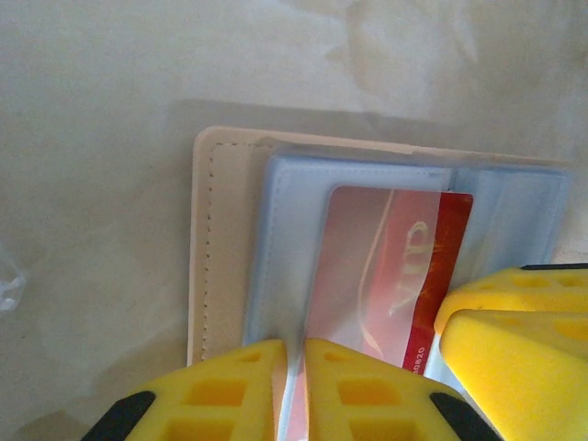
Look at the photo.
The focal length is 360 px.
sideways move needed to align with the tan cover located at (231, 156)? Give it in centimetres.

For the tan cover located at (231, 156): 1.4 centimetres to the left.

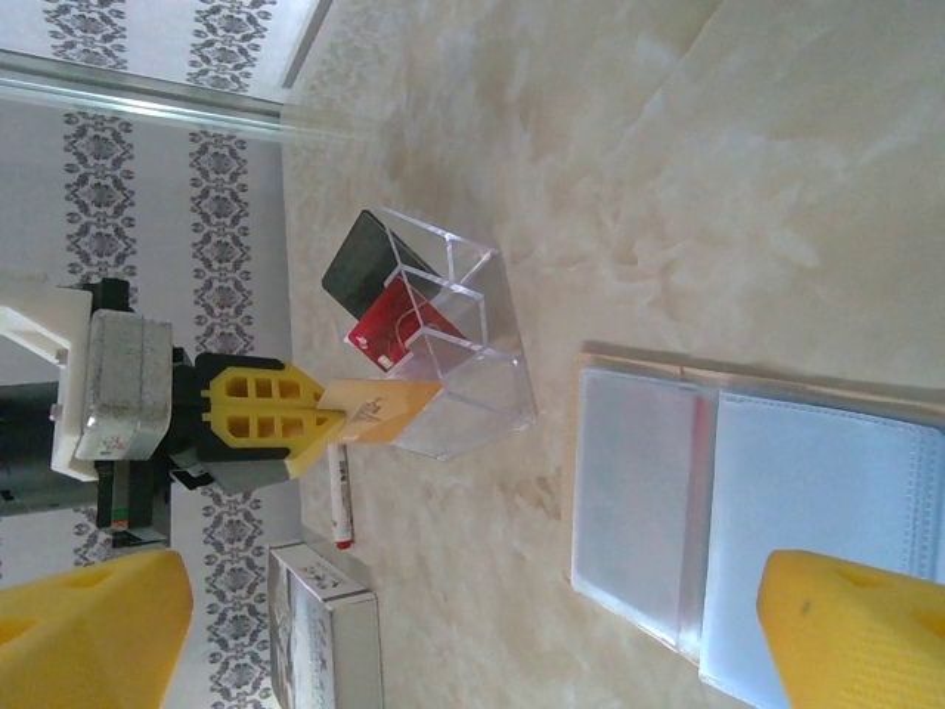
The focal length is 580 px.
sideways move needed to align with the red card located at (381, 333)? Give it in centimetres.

For the red card located at (381, 333): 5.1 centimetres to the left.

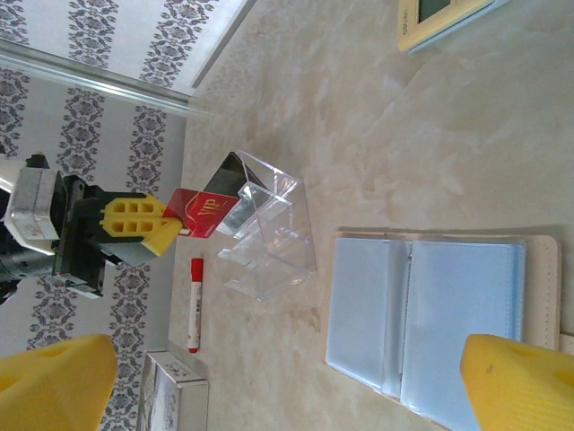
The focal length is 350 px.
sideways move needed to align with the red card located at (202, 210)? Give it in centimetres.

For the red card located at (202, 210): 7.6 centimetres to the left.

